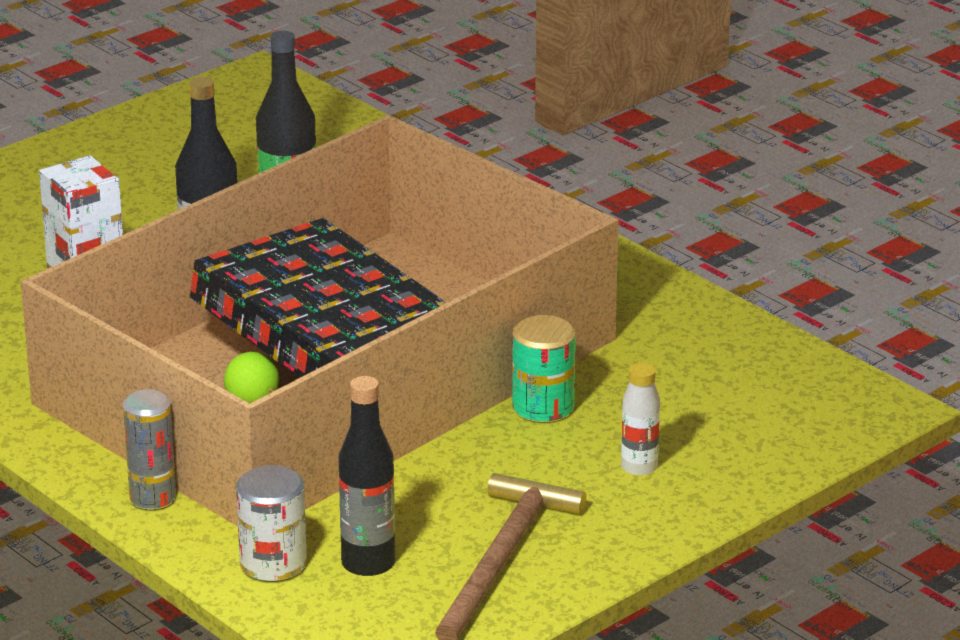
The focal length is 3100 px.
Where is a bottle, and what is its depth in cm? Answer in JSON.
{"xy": [640, 421], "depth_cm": 354.9}
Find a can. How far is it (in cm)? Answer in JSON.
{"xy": [149, 449], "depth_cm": 347.7}
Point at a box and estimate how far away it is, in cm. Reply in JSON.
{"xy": [308, 294], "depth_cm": 368.4}
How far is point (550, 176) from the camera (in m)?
5.664
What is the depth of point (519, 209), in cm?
387.2
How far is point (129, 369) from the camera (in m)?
3.535
